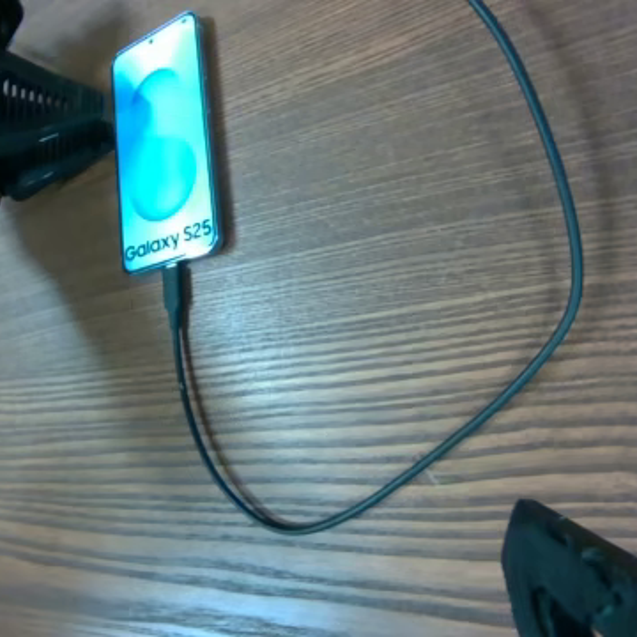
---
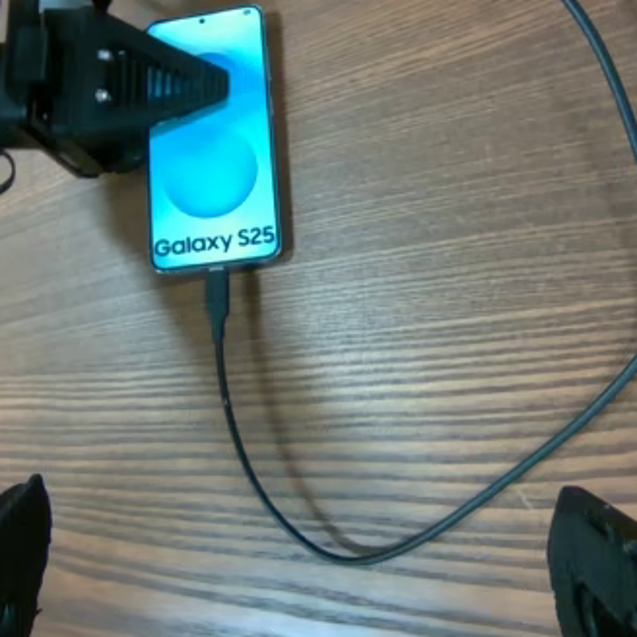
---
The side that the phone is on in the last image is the left.
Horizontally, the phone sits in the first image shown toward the left.
